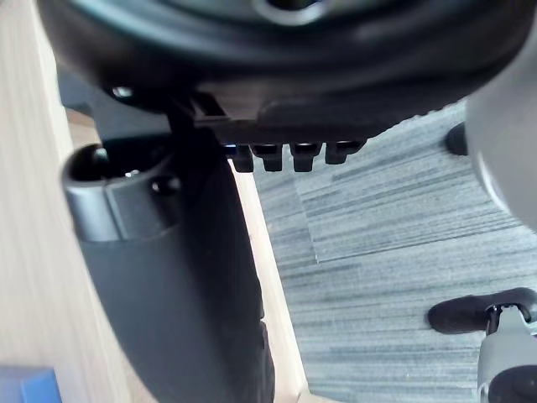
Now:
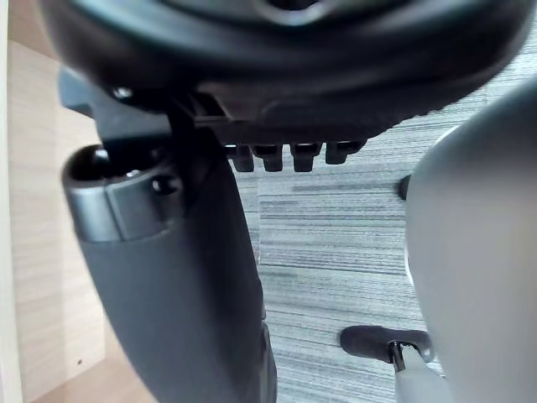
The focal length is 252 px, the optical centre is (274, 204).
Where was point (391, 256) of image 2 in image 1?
[460, 217]
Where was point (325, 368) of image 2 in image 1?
[420, 356]
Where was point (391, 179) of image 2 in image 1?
[434, 138]
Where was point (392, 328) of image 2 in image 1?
[485, 294]
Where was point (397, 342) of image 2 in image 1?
[496, 305]
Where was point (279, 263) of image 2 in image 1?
[339, 256]
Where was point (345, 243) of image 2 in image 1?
[404, 218]
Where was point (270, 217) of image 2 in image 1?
[316, 212]
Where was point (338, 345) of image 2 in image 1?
[428, 327]
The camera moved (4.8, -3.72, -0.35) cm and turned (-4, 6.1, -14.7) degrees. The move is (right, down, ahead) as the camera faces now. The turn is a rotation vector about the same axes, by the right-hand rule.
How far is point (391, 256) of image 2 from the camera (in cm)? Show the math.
In image 1: (460, 217)
Lens distortion: small
Without the rotation = (460, 217) rotated by (4, -6.1, 14.7) degrees = (414, 239)
Disparity in x = 414 - 391 = 23 px
Pixels from centre = 414 - 274 = 140 px
Depth = (focal length × move right - pixels from centre × move ahead) / disparity = (252 × 4.8 - 140 × (-0.35)) / 23 = (1209.6 - (-49)) / 23 = 1258.6 / 23 = 54.7 cm
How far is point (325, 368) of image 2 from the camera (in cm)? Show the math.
In image 1: (420, 356)
Lens distortion: small
Without the rotation = (420, 356) rotated by (4, -6.1, 14.7) degrees = (345, 353)
Disparity in x = 345 - 325 = 20 px
Pixels from centre = 345 - 274 = 71 px
Depth = (focal length × move right - pixels from centre × move ahead) / disparity = (252 × 4.8 - 71 × (-0.35)) / 20 = (1209.6 - (-24.85)) / 20 = 1234.45 / 20 = 61.7 cm
